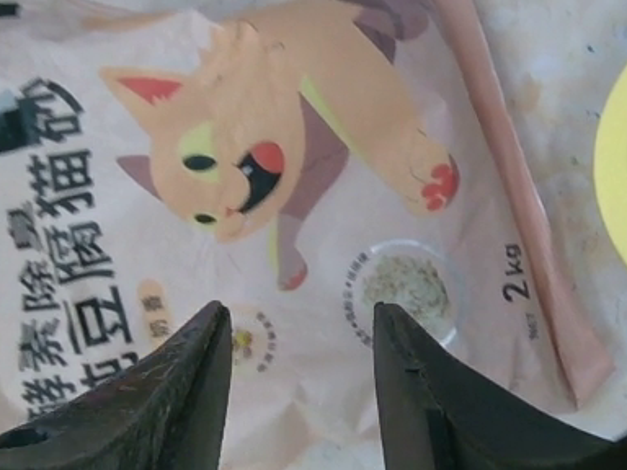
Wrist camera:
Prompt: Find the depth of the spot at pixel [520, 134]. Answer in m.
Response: around 0.320 metres

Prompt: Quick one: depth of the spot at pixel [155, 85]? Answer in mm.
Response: around 269 millimetres

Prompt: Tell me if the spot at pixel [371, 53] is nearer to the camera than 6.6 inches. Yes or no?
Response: no

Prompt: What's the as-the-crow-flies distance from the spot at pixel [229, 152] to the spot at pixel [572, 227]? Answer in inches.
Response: around 6.5 inches

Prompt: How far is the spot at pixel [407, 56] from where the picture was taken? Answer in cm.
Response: around 27.4 centimetres

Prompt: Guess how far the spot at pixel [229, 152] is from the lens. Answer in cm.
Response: around 26.4 centimetres

